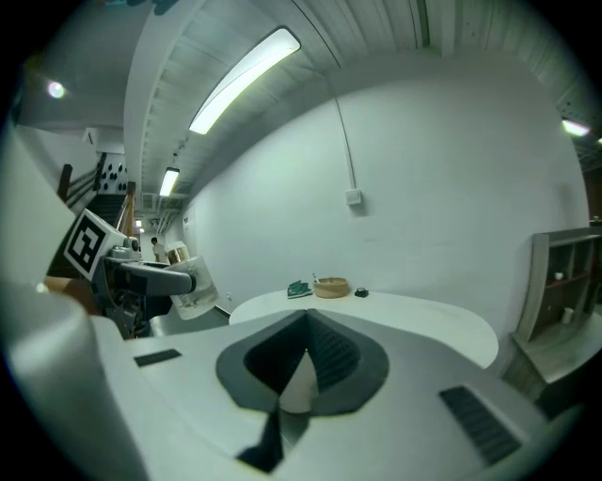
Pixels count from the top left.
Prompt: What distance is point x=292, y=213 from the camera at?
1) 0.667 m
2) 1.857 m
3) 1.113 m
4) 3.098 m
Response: 3) 1.113 m

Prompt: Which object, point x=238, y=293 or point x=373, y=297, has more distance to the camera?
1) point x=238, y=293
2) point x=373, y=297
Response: 1) point x=238, y=293

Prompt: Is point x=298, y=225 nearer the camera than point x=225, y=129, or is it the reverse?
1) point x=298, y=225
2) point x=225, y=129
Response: 1) point x=298, y=225

